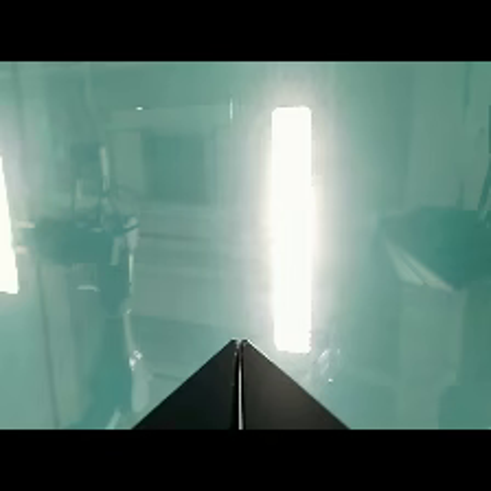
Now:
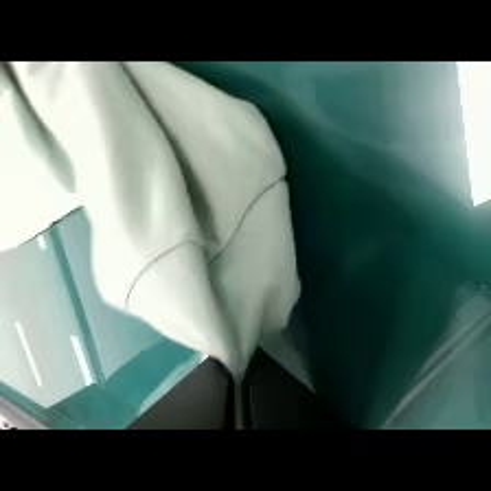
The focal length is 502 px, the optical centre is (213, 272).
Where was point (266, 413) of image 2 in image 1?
on the gripper
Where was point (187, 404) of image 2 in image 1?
on the gripper
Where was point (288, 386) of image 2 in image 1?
on the gripper
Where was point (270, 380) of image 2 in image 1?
on the gripper
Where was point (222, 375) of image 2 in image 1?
on the gripper
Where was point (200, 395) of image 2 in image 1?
on the gripper
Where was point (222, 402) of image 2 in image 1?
on the gripper
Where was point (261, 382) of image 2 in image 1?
on the gripper
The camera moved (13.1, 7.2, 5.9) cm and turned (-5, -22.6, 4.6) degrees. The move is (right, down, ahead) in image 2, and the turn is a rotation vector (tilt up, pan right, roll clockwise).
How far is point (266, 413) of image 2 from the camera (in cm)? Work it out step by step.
In image 1: it moves with the camera, so can't triangulate
Depth: about 11.5 cm
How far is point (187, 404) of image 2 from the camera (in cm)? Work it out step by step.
In image 1: it moves with the camera, so can't triangulate
Depth: about 11.7 cm
